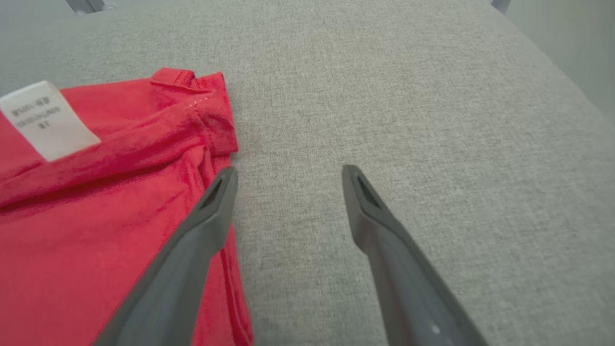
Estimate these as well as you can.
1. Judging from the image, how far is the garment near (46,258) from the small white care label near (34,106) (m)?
0.070
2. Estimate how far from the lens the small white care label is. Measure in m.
0.102
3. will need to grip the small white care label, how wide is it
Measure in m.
0.032
